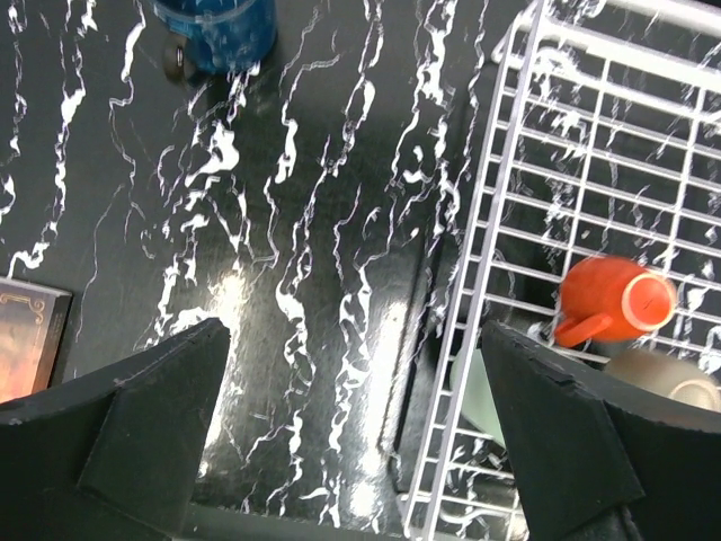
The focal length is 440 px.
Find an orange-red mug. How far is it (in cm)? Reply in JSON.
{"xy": [614, 301], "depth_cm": 29.2}
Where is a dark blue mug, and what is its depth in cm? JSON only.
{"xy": [223, 36], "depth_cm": 30.1}
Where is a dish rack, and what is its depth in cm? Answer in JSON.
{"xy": [602, 152], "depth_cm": 39.0}
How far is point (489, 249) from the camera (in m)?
0.271
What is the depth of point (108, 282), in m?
0.352
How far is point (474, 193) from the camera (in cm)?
33.1
